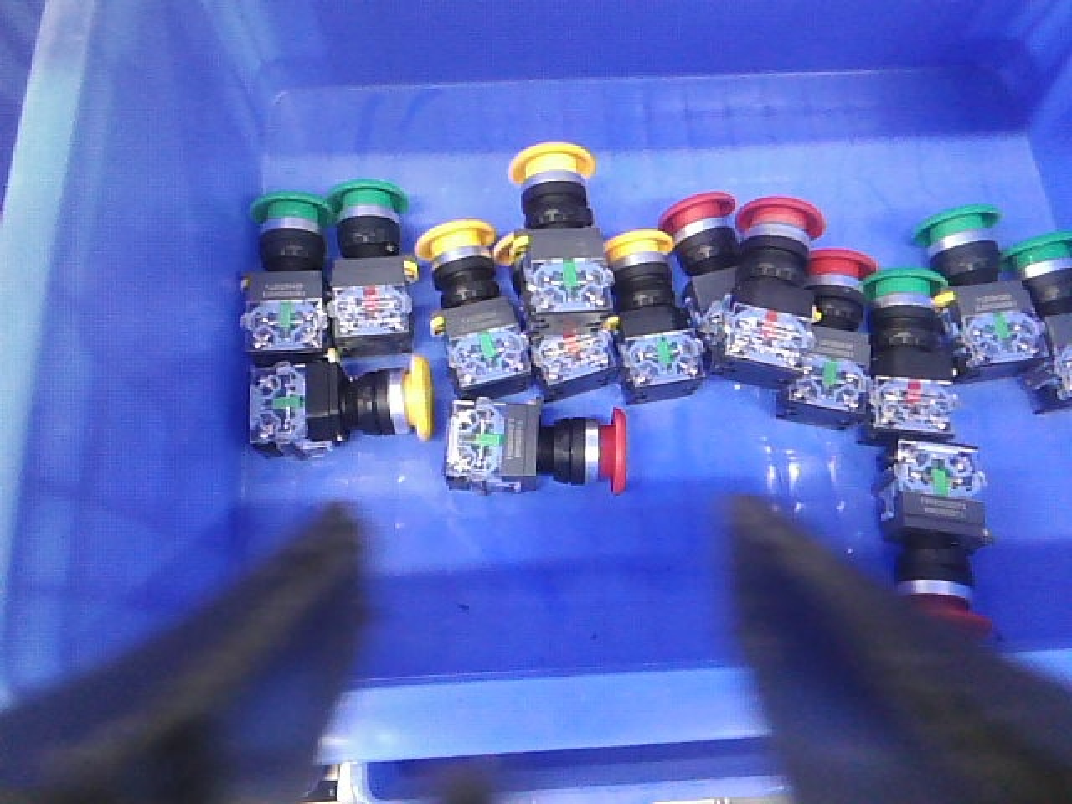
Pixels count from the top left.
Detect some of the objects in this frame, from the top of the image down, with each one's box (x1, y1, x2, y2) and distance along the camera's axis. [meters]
1. blue plastic bin: [0, 0, 1072, 801]; 0.347 m
2. green push button switch: [327, 179, 409, 214]; 0.376 m
3. green push button switch: [250, 191, 335, 228]; 0.368 m
4. green push button switch: [913, 204, 1002, 248]; 0.384 m
5. green push button switch: [863, 268, 948, 302]; 0.374 m

